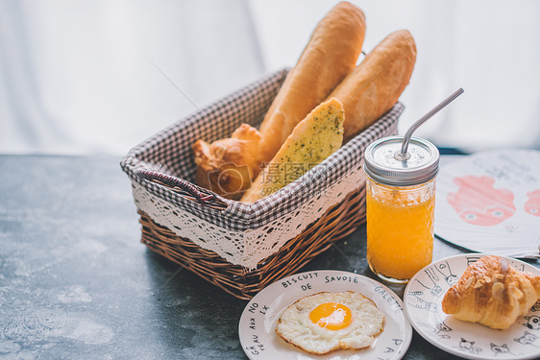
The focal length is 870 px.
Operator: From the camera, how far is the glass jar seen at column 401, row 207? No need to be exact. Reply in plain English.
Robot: It's about 86 centimetres away.
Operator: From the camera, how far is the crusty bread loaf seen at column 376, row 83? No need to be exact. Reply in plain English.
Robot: It's about 97 centimetres away.
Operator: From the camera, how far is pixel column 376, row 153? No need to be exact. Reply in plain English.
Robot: It's about 86 centimetres away.
